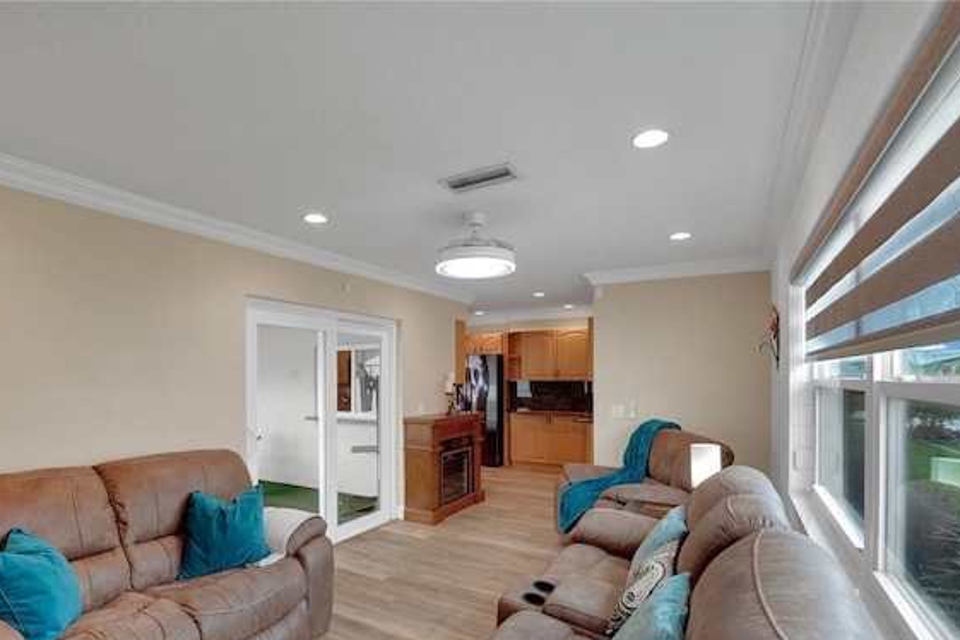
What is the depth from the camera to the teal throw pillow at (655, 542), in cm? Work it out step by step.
Edge pixels: (629, 568), (685, 514)
Real size parallel to the image plane ≈ 35.0 cm
Size in the image = √((685 - 629)² + (568 - 514)²) = 78 px
Focal length ≈ 470 px
Depth = focal length · real size / size in the image = 470 · 35.0 / 78 = 210.9 cm
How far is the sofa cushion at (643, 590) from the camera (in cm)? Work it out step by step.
Edge pixels: (681, 540), (609, 637)
Real size parallel to the image plane ≈ 45.3 cm
Size in the image = √((681 - 609)² + (637 - 540)²) = 121 px
Depth = focal length · real size / size in the image = 470 · 45.3 / 121 = 176.0 cm
